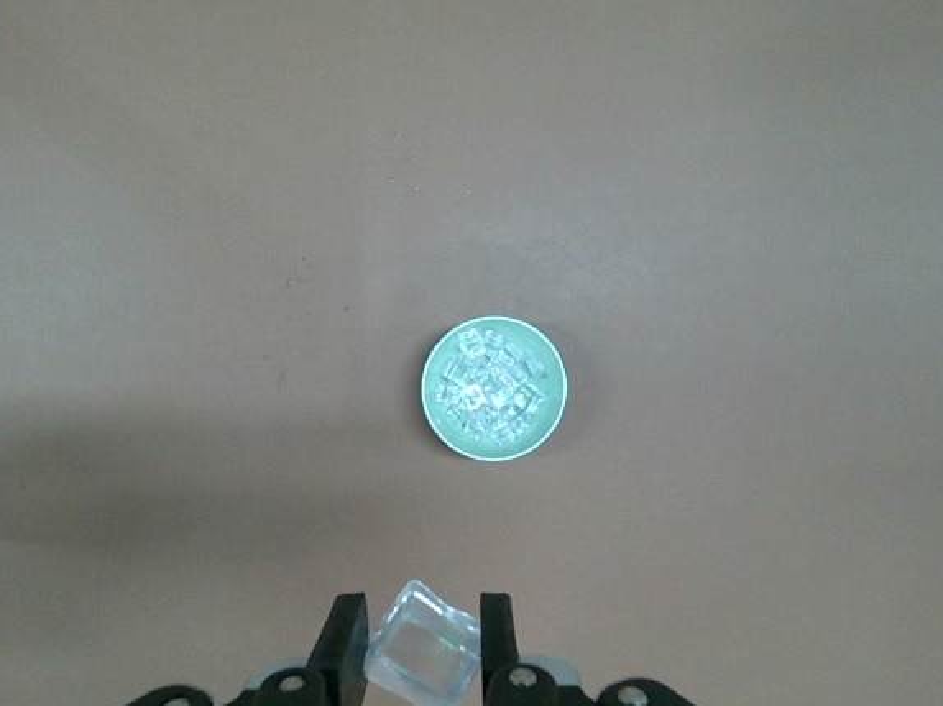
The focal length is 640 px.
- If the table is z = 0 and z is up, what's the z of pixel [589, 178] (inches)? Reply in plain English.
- Its height is 0 inches.
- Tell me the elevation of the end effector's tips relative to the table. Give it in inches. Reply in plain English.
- I'd estimate 19 inches.
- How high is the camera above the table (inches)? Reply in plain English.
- It's 25 inches up.
